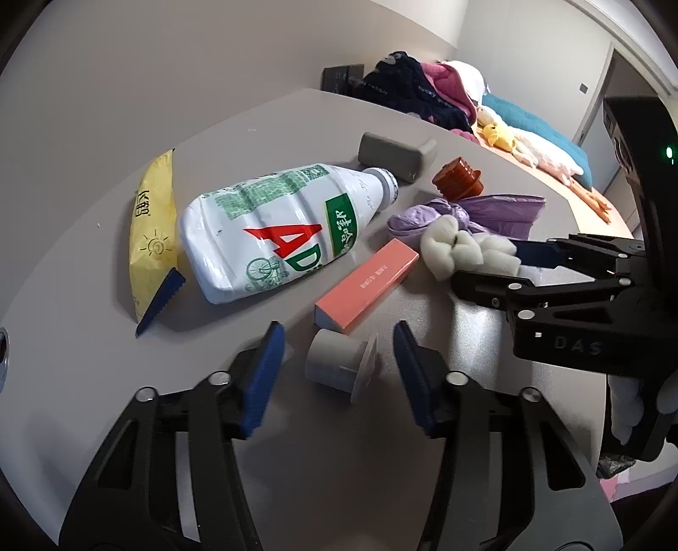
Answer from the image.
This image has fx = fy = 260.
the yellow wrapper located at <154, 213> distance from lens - 5.1 inches.
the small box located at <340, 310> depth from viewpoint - 4.7 inches.
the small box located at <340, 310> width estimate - 0.8 inches.
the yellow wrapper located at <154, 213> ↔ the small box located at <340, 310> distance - 5.0 inches.
